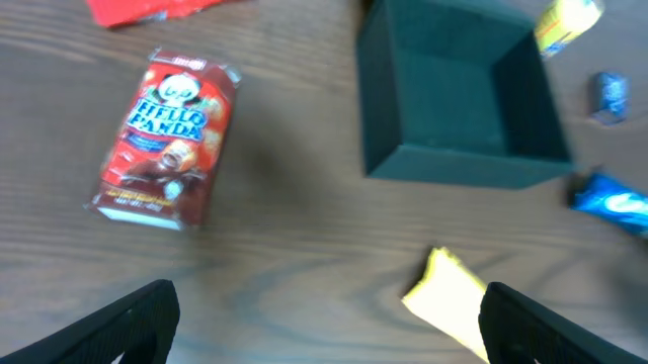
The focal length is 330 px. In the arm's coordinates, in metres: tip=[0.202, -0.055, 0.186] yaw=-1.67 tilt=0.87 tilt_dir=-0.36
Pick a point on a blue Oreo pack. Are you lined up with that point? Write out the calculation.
Blue Oreo pack: pixel (609, 200)
Going straight down, the gripper lands at: (254, 305)
Error right in the image ≈ 0.394 m
Error up in the image ≈ 0.120 m
Image right, in the arm's axes = (cos(yaw), sin(yaw)) = (cos(-1.67), sin(-1.67)) = (-0.099, -0.995)
Image up, in the arm's axes = (-sin(yaw), cos(yaw)) = (0.995, -0.099)
Move = error right * image right + error up * image up = 0.394 * (-0.099, -0.995) + 0.120 * (0.995, -0.099) = (0.080, -0.404) m
New position = tip + move = (0.202, -0.055) + (0.080, -0.404) = (0.282, -0.459) m
Length of the move = sqrt(0.080^2 + (-0.404)^2) = 0.412 m
Lined up (within 0.02 m)? 0.412 >= 0.02, so no
